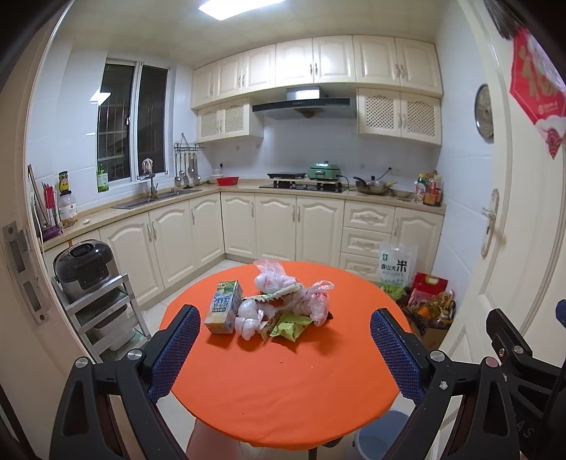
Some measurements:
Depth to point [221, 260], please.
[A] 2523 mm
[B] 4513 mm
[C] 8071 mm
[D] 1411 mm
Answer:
[A] 2523 mm
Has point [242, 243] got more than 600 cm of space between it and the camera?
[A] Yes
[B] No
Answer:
[B] No
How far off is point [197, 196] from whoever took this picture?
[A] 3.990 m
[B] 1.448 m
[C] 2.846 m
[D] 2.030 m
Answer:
[D] 2.030 m
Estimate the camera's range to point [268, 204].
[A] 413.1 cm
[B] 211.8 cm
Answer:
[B] 211.8 cm
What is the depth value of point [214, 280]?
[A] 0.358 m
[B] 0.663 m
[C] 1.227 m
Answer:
[B] 0.663 m
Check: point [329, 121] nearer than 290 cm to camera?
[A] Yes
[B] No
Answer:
[A] Yes
